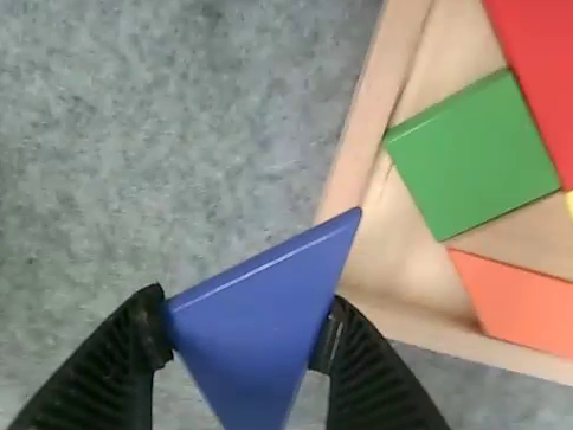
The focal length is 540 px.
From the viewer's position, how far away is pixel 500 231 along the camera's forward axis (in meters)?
0.174

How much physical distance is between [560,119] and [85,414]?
0.142m

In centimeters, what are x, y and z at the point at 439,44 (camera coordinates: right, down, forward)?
(4.1, -4.6, 15.0)

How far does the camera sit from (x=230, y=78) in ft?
0.506

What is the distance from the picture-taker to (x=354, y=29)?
15.0 cm

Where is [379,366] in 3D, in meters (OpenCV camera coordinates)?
(0.017, 0.028, 0.101)

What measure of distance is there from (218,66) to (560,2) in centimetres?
9.0

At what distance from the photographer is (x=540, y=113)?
155mm

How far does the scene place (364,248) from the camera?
0.180 m

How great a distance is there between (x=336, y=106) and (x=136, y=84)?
0.059 m

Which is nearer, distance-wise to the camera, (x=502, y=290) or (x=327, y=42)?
(x=327, y=42)

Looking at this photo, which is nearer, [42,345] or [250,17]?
[250,17]

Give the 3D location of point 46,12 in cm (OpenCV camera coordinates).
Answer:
(-6.5, -5.5, 14.4)

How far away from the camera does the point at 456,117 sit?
0.154 meters

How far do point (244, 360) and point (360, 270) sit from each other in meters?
0.076

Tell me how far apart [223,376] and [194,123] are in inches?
3.01

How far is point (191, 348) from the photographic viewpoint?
115 mm

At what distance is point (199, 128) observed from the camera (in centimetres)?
16.1

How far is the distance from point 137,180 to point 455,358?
0.135 metres

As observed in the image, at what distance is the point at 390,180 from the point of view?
166mm

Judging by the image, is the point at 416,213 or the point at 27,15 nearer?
the point at 27,15
